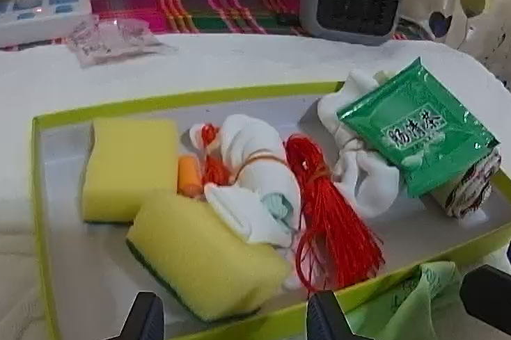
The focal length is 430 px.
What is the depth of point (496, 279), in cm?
12.1
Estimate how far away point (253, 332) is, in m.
0.164
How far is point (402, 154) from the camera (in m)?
0.229
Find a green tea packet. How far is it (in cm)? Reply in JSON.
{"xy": [409, 119], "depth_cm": 24.4}
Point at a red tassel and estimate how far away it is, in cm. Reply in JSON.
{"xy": [336, 236], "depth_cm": 20.6}
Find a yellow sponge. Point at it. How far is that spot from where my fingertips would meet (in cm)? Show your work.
Where the fingertips would meet: at (232, 304), depth ≈ 13.1 cm
Yellow sponge: at (131, 163), depth ≈ 21.0 cm
Ahead = object depth - fingertip depth = 21.0 - 13.1 = 7.9 cm
Right of the fingertips ≈ -5.0 cm
Down from the fingertips ≈ -4.9 cm
Straight-line distance = sqrt(ahead^2 + right^2 + down^2) = sqrt(7.9^2 + (-5.0)^2 + (-4.9)^2) = 10.6 cm
